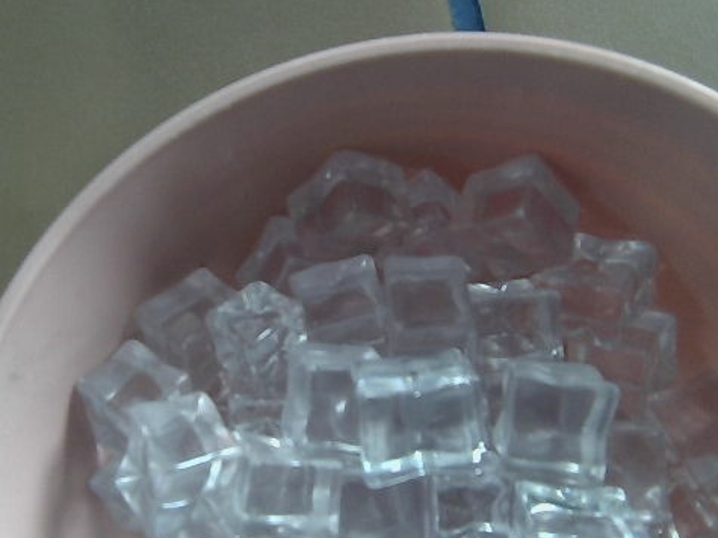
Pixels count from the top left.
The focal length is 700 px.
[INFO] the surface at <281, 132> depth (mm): 154
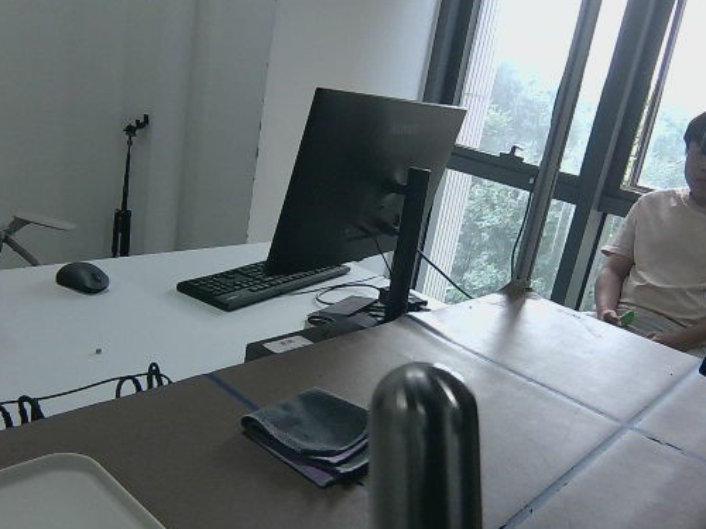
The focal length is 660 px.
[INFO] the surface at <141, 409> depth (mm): 721
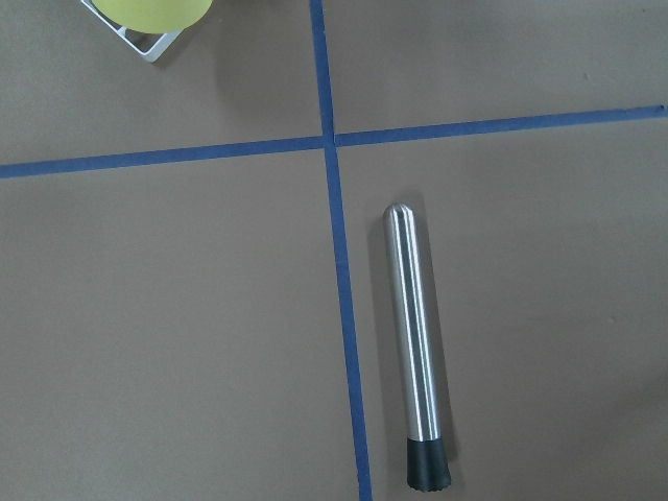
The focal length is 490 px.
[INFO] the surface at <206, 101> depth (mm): 371
